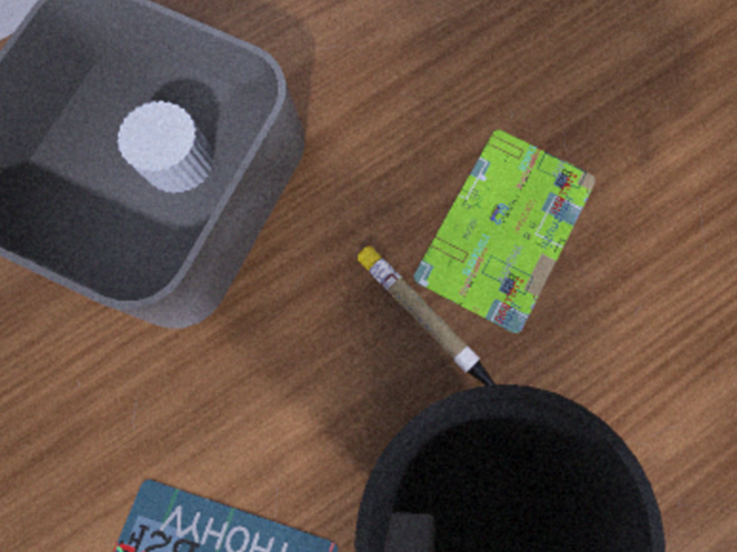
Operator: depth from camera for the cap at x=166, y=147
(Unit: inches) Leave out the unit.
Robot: 9.9
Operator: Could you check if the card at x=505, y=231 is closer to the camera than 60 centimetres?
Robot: yes
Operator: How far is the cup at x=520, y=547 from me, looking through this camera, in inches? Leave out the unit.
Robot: 7.6
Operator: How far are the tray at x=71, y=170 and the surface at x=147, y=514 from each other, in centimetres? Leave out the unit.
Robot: 15.9
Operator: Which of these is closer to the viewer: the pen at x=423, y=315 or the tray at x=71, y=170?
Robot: pen
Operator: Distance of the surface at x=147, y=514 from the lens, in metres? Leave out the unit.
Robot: 0.237
